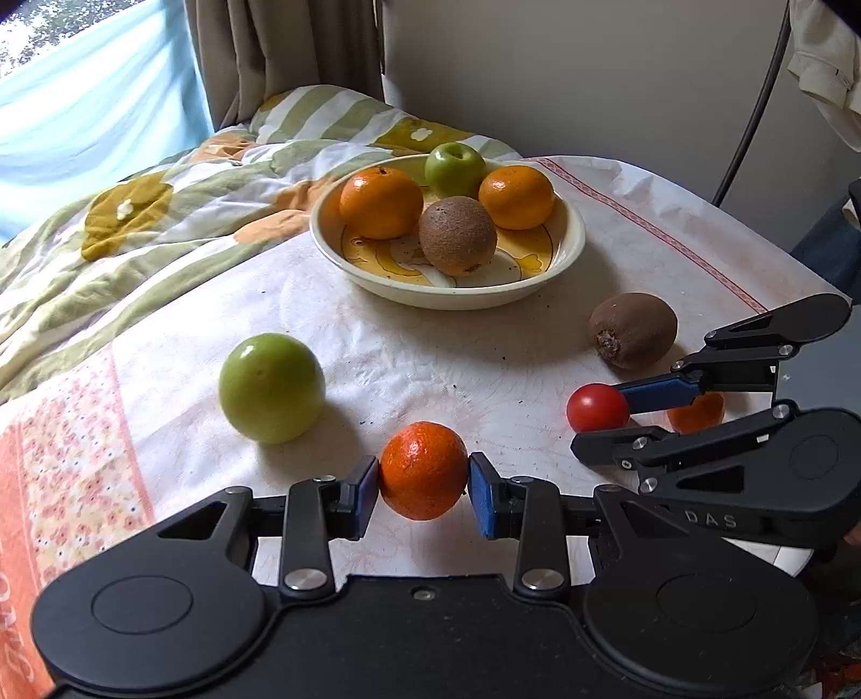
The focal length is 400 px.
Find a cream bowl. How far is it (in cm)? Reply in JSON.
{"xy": [446, 301], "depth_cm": 22.4}
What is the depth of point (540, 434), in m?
0.202
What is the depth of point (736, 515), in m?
0.086
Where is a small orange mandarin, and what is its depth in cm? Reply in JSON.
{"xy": [423, 470], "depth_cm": 13.5}
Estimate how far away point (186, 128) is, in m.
1.009
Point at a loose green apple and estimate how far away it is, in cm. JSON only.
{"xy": [272, 388], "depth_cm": 17.0}
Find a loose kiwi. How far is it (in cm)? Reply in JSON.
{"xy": [632, 329], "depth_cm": 20.6}
